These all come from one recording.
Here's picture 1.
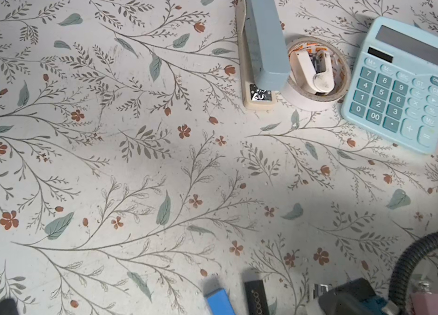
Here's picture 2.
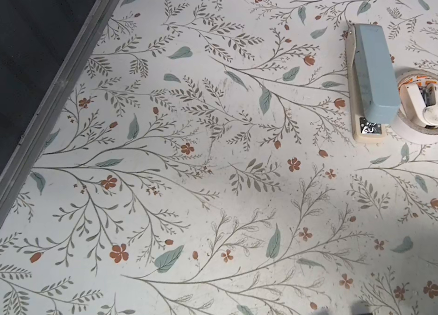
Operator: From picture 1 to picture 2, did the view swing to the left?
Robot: yes
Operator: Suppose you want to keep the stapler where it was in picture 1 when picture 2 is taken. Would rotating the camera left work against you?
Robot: yes
